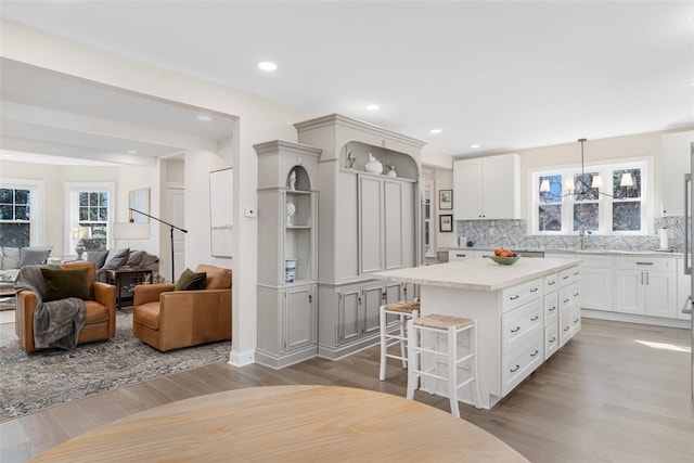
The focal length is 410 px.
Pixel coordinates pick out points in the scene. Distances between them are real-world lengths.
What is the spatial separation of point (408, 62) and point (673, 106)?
3.31 m

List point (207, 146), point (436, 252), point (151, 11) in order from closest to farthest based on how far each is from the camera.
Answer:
point (151, 11)
point (207, 146)
point (436, 252)

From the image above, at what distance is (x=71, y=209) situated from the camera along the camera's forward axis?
8.51m

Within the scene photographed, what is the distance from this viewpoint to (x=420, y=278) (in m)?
2.93

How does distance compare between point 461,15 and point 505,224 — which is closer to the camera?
point 461,15

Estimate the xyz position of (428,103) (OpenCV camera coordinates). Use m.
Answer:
(0.88, -1.38, 4.39)

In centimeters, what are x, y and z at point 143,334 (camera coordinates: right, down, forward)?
(-223, 113, 446)

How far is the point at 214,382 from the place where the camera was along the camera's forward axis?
3.41m

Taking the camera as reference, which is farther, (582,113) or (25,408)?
(582,113)

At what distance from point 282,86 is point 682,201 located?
203 inches

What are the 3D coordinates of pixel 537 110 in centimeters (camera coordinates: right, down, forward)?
(216, -138, 462)

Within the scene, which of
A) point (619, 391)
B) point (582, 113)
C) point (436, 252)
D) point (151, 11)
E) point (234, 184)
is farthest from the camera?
point (436, 252)

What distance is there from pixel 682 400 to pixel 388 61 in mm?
3362

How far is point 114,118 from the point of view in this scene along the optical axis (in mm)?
4918

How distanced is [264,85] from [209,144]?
2.51m

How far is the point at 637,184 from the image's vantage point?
5.82 metres

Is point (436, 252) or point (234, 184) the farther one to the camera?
point (436, 252)

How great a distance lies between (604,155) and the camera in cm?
600

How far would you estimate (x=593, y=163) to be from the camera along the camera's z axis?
6102mm

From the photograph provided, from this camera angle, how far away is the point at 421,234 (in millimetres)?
5281

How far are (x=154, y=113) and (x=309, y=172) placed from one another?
209 cm

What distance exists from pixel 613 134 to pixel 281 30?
16.9ft

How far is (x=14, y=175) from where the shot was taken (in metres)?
8.04
